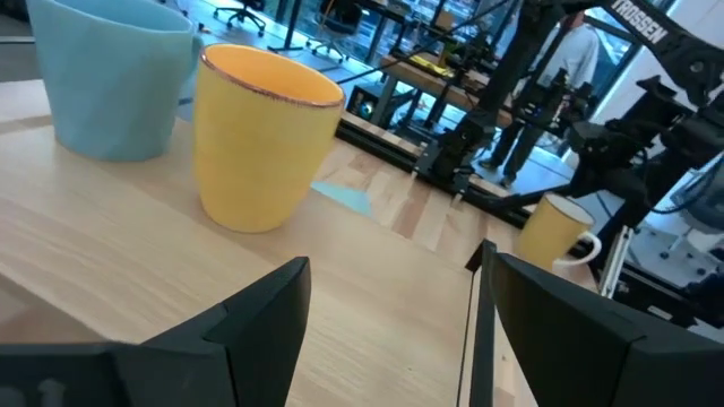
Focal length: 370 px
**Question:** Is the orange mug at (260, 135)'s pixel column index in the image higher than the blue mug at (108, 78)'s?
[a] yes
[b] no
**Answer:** [a]

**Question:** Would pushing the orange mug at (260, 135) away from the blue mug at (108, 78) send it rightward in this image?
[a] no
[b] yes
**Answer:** [b]

